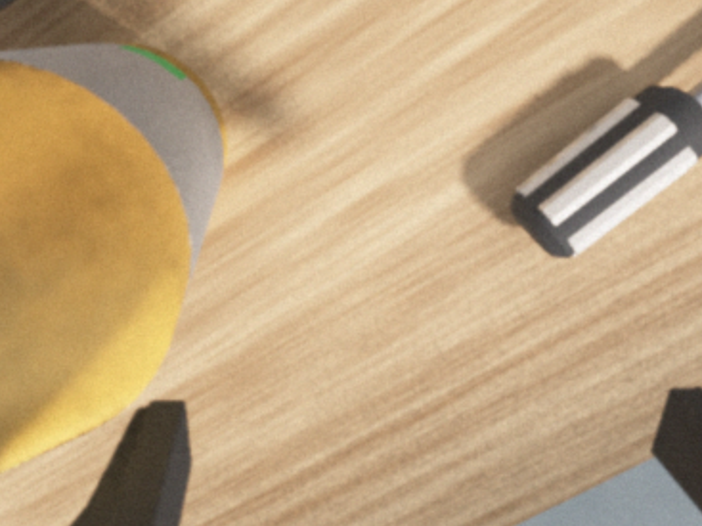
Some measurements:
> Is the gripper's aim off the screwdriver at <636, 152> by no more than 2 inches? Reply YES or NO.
NO
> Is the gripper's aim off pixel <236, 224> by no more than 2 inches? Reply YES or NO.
YES
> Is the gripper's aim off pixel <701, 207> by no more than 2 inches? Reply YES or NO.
NO
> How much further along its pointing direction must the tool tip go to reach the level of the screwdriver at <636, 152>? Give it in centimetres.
6.7 centimetres along the approach axis.
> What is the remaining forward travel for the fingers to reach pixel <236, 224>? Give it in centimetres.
Estimated 8.9 centimetres.
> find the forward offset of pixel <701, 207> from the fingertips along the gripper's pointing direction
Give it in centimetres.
Looks like 9.3 centimetres.
